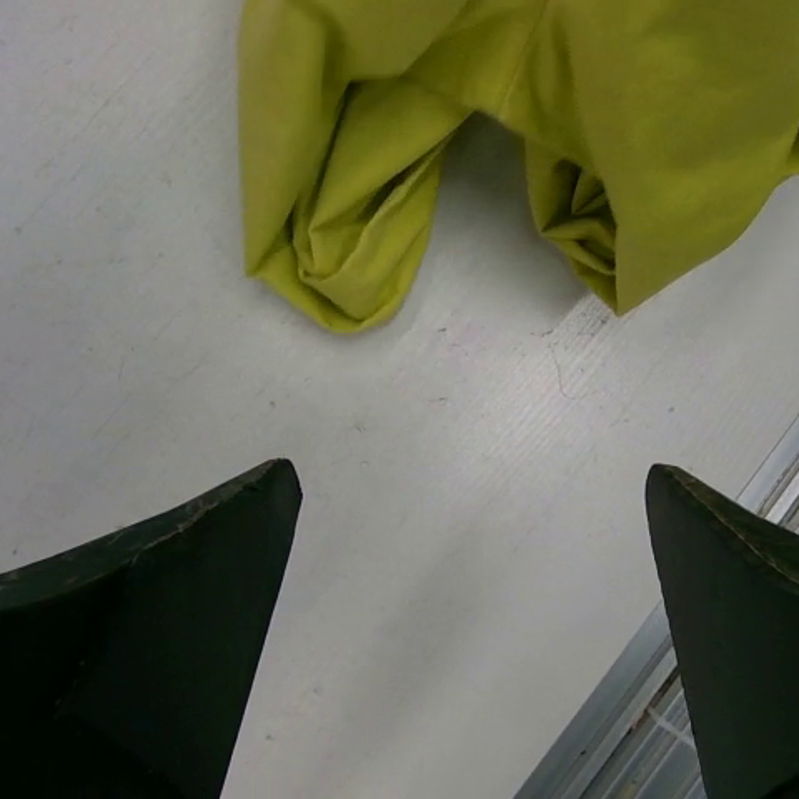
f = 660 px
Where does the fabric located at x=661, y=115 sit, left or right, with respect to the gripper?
Right
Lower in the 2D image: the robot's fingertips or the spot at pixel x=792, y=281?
The robot's fingertips
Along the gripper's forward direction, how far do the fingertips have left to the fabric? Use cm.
13.0 centimeters
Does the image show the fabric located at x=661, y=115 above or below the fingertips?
Above
